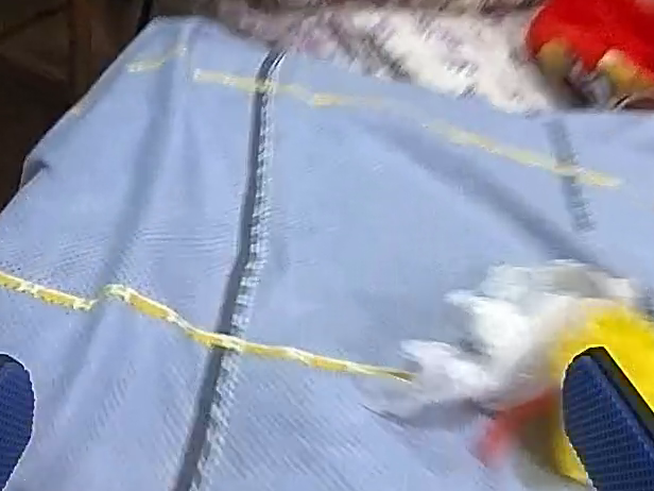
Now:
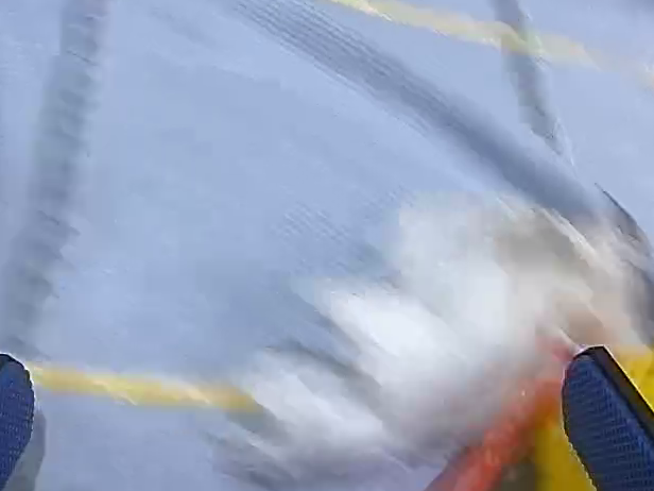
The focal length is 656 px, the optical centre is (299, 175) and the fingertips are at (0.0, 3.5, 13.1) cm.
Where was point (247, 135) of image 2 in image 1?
[378, 210]
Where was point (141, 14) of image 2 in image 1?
[293, 117]
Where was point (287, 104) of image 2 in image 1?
[404, 193]
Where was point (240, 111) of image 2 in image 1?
[372, 194]
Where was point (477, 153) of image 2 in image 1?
[534, 236]
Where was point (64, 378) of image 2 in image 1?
[266, 349]
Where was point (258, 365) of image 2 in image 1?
[396, 353]
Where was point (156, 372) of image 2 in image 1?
[328, 352]
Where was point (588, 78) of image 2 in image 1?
[620, 198]
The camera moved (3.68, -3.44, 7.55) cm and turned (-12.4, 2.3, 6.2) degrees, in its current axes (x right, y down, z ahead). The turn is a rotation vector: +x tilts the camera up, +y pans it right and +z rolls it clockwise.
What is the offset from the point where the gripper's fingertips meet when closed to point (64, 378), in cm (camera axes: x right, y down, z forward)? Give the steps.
Same point in image 1: (266, 349)
Lens distortion: too large to triangulate
Depth by eye ≈ 13.6 cm
Right of the camera ≈ -5.3 cm
Down from the camera ≈ 4.6 cm
From the fingertips = (right, down, depth) - fingertips = (-5.3, 4.6, 13.6) - (0.0, 3.5, 13.1) = (-5.3, 1.1, 0.5) cm
Is that point where the fingertips would close? no
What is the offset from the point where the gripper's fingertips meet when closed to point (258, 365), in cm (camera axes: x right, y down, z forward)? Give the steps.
Same point in image 1: (396, 353)
Lens distortion: small
Without the rotation = (396, 353) rotated by (12.4, -2.3, -6.2) degrees = (377, 197)
Disparity in y = 197 - 365 = -168 px
Pixels from centre = 197 - 175 = 22 px
Depth = (focal length * move down - pixels from centre * move ahead) / disparity = (656 * (-3.44) - 22 * 7.55) / (-168) = (-2256.64 - 166.1) / (-168) = -2422.74 / (-168) = 14.4 cm
Right of the camera = (x - centre x) * depth / focal length = (258 - 299) * 14.4 / 656 = -0.9 cm
Down from the camera = (y - centre y) * depth / focal length = (365 - 175) * 14.4 / 656 = 4.2 cm
From the fingertips = (right, down, depth) - fingertips = (-0.9, 4.2, 14.4) - (0.0, 3.5, 13.1) = (-0.9, 0.7, 1.3) cm
Is that point where the fingertips would close? maybe
